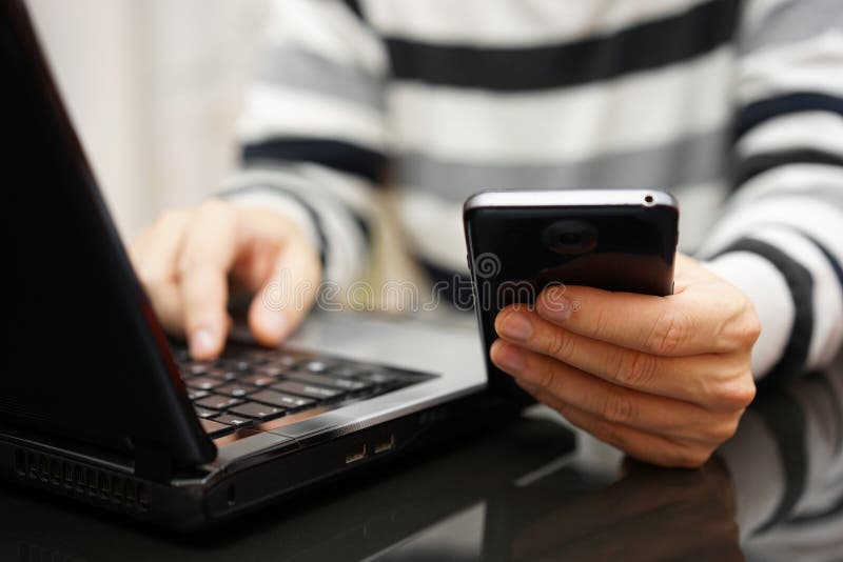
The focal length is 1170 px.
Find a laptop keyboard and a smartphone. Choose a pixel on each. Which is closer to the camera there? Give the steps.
Laptop keyboard: at (280, 385), depth ≈ 48.6 cm
Smartphone: at (566, 248), depth ≈ 39.3 cm
Compare the depths: 39.3 < 48.6
Answer: smartphone
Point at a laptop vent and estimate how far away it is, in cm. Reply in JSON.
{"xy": [81, 480], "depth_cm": 40.4}
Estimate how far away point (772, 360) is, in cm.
54.3
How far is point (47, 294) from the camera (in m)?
0.363
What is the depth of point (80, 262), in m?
0.350
